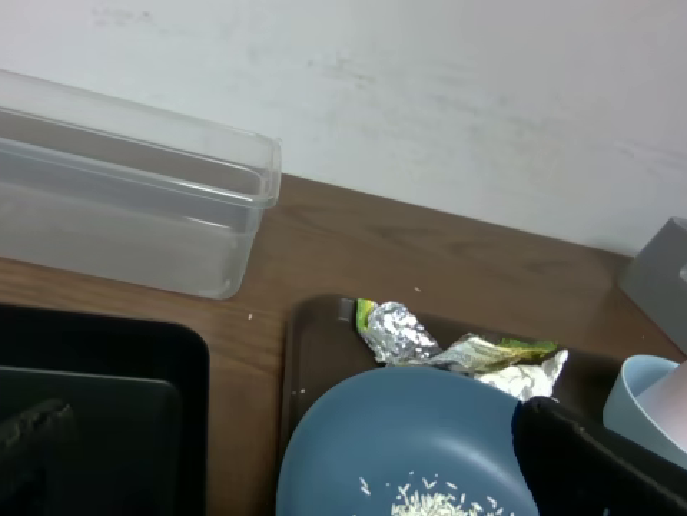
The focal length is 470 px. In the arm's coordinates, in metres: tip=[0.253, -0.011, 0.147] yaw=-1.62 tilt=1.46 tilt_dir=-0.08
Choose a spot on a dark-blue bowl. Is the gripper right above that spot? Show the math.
Dark-blue bowl: pixel (407, 424)
Where the gripper would land: below the image
Offset right in the image ≈ 0.114 m
Offset up in the image ≈ 0.129 m
Image right, in the arm's axes = (cos(yaw), sin(yaw)) = (cos(-1.62), sin(-1.62)) = (-0.049, -0.999)
Image up, in the arm's axes = (-sin(yaw), cos(yaw)) = (0.999, -0.049)
Move = offset right × image right + offset up × image up = 0.114 × (-0.049, -0.999) + 0.129 × (0.999, -0.049) = (0.123, -0.120) m
New position = tip + move = (0.253, -0.011) + (0.123, -0.120) = (0.376, -0.131) m
Length of the move = √(0.123² + (-0.120)²) = 0.172 m
Lined up (within 0.02 m)? 0.172 ≥ 0.02, so no
